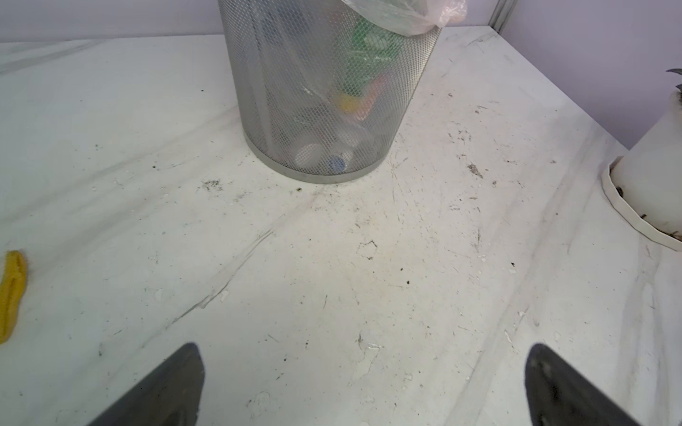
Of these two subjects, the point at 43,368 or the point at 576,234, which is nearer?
the point at 43,368

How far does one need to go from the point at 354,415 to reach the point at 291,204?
0.678ft

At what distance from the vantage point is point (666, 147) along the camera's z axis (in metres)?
0.382

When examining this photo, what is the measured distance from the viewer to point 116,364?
0.281m

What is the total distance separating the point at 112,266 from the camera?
1.055 ft

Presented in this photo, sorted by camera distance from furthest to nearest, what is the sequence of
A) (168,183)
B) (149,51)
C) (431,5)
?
(149,51)
(168,183)
(431,5)

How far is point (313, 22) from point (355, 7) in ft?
0.126

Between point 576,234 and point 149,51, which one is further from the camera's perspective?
point 149,51

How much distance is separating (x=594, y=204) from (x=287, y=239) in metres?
0.449

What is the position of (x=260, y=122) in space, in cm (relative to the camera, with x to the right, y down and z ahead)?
(-8.8, -9.6, 35.9)

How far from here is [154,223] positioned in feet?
1.144

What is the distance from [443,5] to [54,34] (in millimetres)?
597

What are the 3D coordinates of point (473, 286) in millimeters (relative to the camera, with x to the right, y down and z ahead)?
(149, 75, 354)

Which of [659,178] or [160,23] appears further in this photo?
[160,23]

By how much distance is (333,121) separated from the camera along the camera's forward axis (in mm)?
328

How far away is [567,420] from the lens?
3.06 inches

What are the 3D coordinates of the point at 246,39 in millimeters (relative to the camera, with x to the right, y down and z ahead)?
(-84, -146, 283)

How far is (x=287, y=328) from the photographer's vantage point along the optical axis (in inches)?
12.18

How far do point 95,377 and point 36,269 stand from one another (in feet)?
0.375

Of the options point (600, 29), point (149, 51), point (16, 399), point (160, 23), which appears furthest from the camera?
point (600, 29)

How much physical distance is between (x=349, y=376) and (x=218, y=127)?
1.066 feet

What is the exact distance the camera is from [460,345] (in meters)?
0.319

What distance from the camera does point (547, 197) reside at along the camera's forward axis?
445 mm
